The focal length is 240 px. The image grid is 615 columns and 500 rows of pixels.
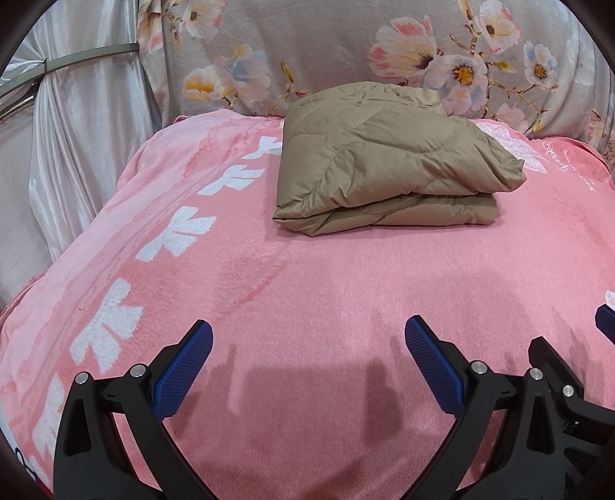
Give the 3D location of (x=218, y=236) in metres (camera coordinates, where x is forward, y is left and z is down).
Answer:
(0.250, 0.099, -0.014)

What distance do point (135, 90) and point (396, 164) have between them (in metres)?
0.744

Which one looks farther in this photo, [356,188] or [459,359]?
[356,188]

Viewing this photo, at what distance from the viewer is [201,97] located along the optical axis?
1.867ft

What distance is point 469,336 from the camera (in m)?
0.122

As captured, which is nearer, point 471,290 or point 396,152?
point 471,290

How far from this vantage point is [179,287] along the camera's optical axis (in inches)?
7.66

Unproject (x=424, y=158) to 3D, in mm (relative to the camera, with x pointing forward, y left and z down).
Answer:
(173, -99, -77)

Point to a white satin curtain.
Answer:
(77, 134)

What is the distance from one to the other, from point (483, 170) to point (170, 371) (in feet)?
0.855

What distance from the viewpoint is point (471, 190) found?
182mm

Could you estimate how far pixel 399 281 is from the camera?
6.68 inches

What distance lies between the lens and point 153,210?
1.136ft

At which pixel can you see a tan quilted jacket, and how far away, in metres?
(384, 172), 0.181 metres

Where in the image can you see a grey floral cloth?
(384, 49)

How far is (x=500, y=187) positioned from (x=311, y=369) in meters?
0.233

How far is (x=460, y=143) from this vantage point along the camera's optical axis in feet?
0.559

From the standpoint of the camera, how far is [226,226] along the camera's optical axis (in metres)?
0.264

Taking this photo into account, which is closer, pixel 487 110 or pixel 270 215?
pixel 270 215

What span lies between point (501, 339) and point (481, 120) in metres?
0.682

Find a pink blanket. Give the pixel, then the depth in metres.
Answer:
(308, 288), 0.180 metres
